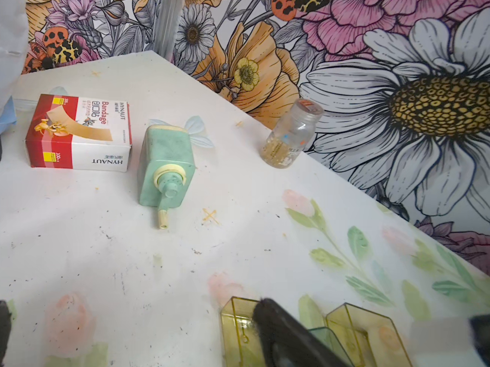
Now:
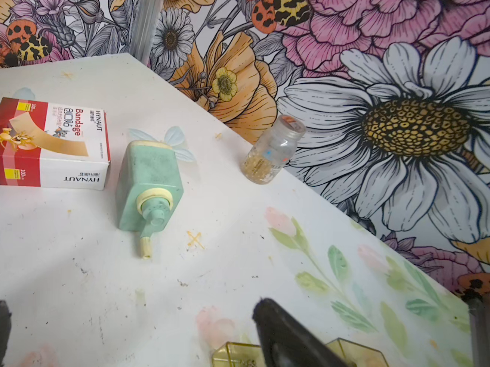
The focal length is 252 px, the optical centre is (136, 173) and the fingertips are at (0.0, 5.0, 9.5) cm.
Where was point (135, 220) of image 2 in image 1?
[153, 196]
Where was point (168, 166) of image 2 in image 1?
[181, 146]
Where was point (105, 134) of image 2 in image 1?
[128, 122]
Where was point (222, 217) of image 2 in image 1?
[238, 197]
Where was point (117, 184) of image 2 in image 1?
[138, 165]
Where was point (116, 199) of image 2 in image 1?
[137, 178]
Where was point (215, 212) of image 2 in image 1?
[231, 193]
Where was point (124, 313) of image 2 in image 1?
[143, 272]
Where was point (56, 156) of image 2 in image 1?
[86, 141]
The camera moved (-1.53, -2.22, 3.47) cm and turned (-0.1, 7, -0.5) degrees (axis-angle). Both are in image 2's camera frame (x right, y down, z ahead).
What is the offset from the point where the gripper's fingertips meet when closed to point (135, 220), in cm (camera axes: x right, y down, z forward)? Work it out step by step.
Match in image 1: (153, 196)
Lens distortion: small
Corrected for the turn = (153, 196) rotated by (0.1, -7, 0.5) degrees = (122, 196)
Disparity in y = 196 - 220 = -24 px
Pixels from centre = 196 - 173 = 23 px
Depth = (focal length × move down - pixels from centre × move ahead) / disparity = (252 × (-2.22) - 23 × 3.47) / (-24) = (-559.44 - 79.81) / (-24) = -639.25 / (-24) = 26.6 cm
Right of the camera ≈ -0.1 cm
Down from the camera ≈ 4.7 cm
Offset = (right, down, depth) - fingertips = (-0.1, 4.7, 26.6) - (0.0, 5.0, 9.5) = (-0.1, -0.3, 17.1) cm
Between the fingers? no
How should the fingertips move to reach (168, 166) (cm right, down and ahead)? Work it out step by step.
Match in image 1: (181, 146)
Lens distortion: small, but non-square pixels can throw off triangulation
Depth by eye ≈ 25.4 cm
Right of the camera = (x - centre x) × depth / focal length = (168 - 136) × 25.4 / 252 = 3.2 cm
Down from the camera = (y - centre y) × depth / focal length = (166 - 173) × 25.4 / 252 = -0.7 cm
Offset = (right, down, depth) - fingertips = (3.2, -0.7, 25.4) - (0.0, 5.0, 9.5) = (3.2, -5.7, 15.9) cm
Between the fingers? no
